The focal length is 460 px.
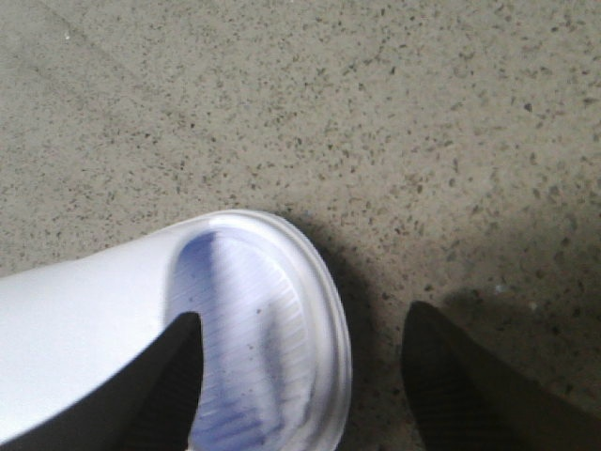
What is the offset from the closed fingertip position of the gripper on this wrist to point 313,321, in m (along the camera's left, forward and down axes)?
(-0.002, 0.013, -0.002)

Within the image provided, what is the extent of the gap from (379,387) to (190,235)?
3.17 inches

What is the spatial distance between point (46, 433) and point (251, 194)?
135 mm

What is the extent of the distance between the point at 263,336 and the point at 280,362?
0.012m

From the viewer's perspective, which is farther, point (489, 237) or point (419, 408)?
point (489, 237)

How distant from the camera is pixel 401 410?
0.135 meters

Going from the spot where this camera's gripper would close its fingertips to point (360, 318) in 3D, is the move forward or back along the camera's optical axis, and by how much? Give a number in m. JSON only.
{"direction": "forward", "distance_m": 0.034}

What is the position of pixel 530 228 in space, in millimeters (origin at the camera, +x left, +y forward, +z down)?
(-67, 136, 4)

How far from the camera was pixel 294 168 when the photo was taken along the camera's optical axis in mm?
188

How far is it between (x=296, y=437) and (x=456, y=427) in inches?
2.08

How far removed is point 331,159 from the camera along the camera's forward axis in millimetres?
180

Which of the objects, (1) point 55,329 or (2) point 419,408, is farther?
(1) point 55,329

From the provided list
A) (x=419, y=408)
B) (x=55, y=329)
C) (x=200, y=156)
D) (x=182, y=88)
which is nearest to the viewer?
(x=419, y=408)

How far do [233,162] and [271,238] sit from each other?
0.229 ft

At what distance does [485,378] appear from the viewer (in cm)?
7.9

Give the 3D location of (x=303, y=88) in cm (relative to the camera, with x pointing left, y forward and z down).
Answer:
(0.0, 20.2, -5.6)

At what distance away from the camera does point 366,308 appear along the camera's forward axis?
15.1cm

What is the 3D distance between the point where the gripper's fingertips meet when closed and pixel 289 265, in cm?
3.0

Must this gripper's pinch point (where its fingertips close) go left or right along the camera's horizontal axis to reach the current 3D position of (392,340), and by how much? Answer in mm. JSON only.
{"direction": "right", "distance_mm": 27}

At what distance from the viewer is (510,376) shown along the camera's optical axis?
0.080m

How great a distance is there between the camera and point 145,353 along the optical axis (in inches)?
3.60

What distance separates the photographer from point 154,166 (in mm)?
232

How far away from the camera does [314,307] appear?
0.131 meters

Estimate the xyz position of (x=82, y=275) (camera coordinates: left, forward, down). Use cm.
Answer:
(7.6, 15.9, 2.1)

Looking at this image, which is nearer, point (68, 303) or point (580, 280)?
point (580, 280)

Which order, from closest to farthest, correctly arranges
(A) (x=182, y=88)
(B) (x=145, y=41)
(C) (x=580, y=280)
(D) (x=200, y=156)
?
(C) (x=580, y=280)
(D) (x=200, y=156)
(A) (x=182, y=88)
(B) (x=145, y=41)

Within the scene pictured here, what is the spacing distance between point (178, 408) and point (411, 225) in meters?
0.094
